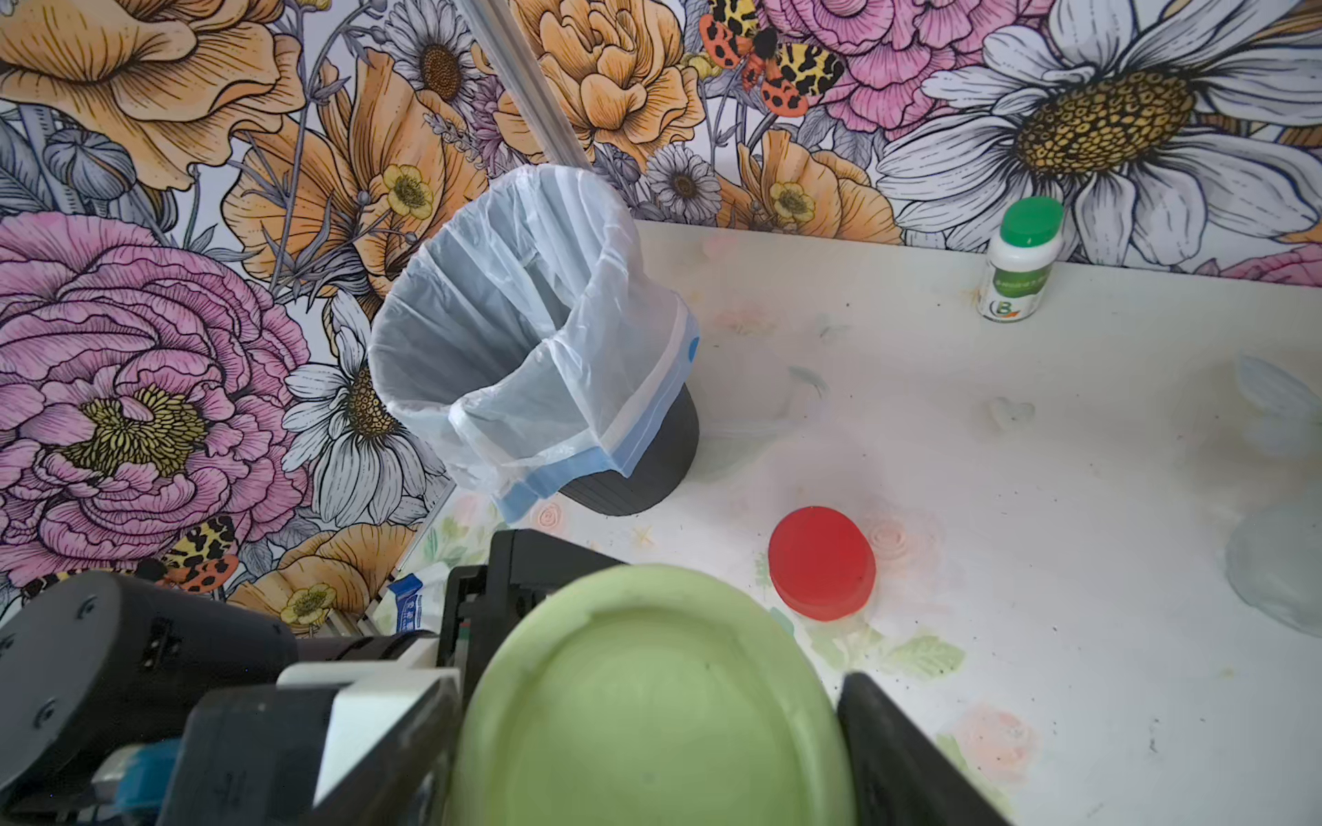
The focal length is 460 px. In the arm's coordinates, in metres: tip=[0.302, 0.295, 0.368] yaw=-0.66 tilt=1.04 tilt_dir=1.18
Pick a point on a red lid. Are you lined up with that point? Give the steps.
Red lid: pixel (823, 566)
Spot straight below the gripper: (652, 695)
Gap right in the picture: about 0.024 m
Gap up in the picture: about 0.080 m
Picture right, in the arm's axes = (cos(yaw), sin(yaw)) = (cos(-0.66), sin(-0.66)) = (0.790, -0.613)
Picture up, in the arm's axes = (-sin(yaw), cos(yaw)) = (0.613, 0.790)
Move = gap right * picture right + gap up * picture up = 0.024 * (0.790, -0.613) + 0.080 * (0.613, 0.790) = (0.068, 0.048) m
New position = tip + move = (0.302, 0.295) + (0.068, 0.048) = (0.370, 0.343) m
Distance to move = sqrt(0.068^2 + 0.048^2) = 0.083 m
Lined up (within 0.02 m)? 0.083 >= 0.02, so no
